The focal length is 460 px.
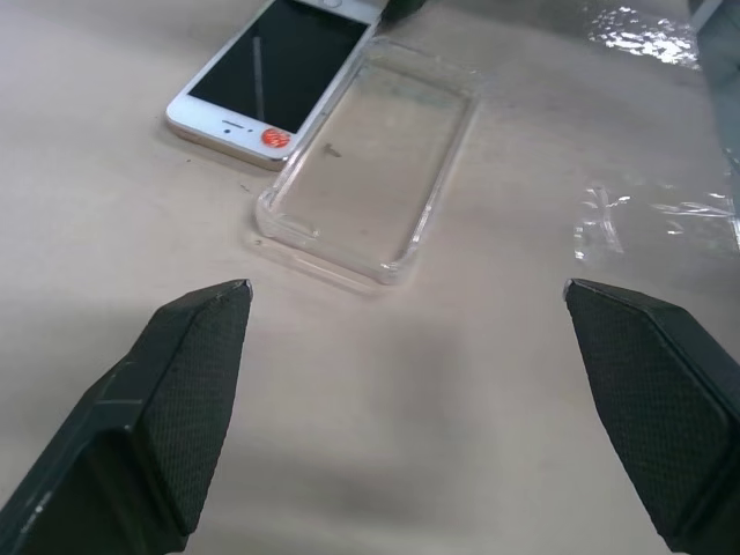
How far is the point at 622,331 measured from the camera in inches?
3.10

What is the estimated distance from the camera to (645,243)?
0.175 m

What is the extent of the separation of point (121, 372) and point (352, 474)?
0.232 ft

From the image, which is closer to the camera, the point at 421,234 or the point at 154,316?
the point at 154,316

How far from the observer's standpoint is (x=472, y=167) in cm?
18.5

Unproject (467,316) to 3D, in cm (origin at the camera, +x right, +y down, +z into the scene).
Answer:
(3.2, 1.2, 14.8)

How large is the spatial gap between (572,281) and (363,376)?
0.063 m

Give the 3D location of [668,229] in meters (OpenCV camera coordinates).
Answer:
(0.120, -0.020, 0.181)

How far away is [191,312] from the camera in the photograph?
0.075 meters

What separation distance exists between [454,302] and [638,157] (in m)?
0.122

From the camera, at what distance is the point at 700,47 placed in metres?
0.257

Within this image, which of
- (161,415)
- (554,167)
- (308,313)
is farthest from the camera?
(554,167)

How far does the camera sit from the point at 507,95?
8.32 inches

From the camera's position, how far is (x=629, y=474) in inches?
2.95

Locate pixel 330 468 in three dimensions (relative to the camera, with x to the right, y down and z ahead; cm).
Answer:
(-1.0, 4.8, 11.4)

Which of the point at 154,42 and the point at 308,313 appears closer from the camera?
the point at 308,313

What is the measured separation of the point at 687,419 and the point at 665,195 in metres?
0.161

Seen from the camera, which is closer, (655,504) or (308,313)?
(655,504)

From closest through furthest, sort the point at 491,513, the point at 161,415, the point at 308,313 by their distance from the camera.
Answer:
the point at 161,415 < the point at 491,513 < the point at 308,313

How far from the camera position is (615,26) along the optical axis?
25.7 centimetres

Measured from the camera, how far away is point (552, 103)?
21.3 centimetres

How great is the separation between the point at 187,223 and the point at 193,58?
0.089 m

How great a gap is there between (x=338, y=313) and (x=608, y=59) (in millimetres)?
210
